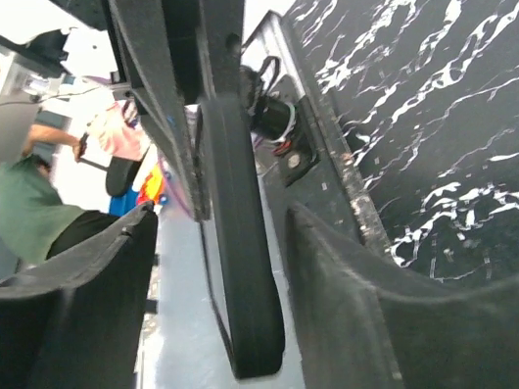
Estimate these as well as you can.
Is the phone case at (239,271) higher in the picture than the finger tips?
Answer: no
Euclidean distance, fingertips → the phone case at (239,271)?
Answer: roughly 56 millimetres
